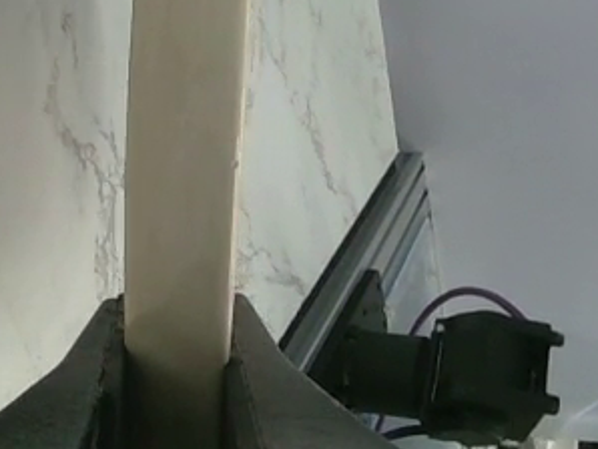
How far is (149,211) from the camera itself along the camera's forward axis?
10.5 centimetres

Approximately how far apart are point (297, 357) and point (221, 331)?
447 mm

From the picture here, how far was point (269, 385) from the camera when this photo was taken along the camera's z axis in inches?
3.84

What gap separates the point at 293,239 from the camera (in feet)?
1.809

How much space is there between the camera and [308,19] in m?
0.568

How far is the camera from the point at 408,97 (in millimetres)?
831

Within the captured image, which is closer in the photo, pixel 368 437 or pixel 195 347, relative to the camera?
pixel 368 437

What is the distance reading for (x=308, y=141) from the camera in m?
0.572

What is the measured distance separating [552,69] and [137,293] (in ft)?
2.389

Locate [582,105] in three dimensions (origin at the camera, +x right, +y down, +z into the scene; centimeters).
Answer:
(26.3, -11.3, 77.8)

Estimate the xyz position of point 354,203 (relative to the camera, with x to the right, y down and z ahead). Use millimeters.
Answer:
(44, -18, 669)

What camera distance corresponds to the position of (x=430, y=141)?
849 millimetres

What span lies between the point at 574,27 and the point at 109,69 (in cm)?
53.0

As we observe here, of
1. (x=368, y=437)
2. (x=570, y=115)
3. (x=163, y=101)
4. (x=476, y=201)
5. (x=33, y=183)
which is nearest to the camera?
(x=368, y=437)

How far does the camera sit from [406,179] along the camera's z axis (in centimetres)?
80.6

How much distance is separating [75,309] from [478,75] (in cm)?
56.8

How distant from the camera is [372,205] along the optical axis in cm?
73.9

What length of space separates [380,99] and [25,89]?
0.473 metres

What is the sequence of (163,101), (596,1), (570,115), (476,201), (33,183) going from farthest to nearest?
(476,201)
(570,115)
(596,1)
(33,183)
(163,101)

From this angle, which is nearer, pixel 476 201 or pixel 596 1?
pixel 596 1

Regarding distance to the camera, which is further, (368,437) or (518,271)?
(518,271)

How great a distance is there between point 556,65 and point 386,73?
160 mm

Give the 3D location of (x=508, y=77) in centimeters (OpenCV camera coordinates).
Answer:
(19.9, -14.2, 78.8)
